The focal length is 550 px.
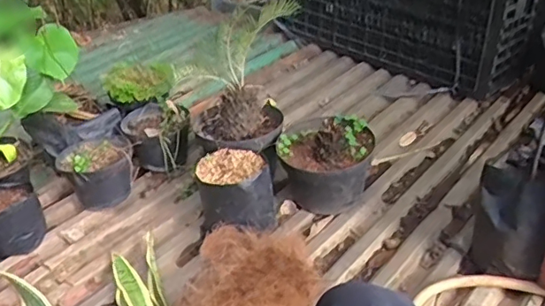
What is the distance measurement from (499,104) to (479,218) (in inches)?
27.26

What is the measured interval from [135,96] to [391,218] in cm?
71.0

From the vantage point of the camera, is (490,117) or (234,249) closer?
(234,249)

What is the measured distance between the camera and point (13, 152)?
1230mm

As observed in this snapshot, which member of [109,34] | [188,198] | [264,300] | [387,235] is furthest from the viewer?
[109,34]

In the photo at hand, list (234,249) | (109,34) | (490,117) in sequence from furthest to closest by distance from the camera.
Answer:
1. (109,34)
2. (490,117)
3. (234,249)

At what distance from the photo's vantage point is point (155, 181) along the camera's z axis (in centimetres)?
136.1

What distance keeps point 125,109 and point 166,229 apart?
15.06 inches

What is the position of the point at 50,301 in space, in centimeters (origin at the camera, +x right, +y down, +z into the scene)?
(-42.2, 28.2, 105.1)

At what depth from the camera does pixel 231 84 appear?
126.1cm

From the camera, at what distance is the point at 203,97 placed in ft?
5.42

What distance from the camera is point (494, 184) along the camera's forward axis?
90.3cm

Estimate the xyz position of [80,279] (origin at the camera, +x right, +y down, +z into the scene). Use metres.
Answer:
(-0.384, 0.252, 1.102)

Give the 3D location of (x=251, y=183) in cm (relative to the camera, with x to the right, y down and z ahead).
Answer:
(-4.1, 6.1, 109.6)

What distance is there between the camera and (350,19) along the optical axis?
1928 mm

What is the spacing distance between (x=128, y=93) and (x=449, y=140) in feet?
2.77

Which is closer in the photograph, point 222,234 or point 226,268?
point 226,268

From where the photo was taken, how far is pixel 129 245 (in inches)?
45.86

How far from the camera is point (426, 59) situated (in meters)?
1.70

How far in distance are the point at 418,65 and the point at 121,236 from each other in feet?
3.41

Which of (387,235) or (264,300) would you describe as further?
(387,235)

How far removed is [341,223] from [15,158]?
0.74 m

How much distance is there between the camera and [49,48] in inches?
46.19
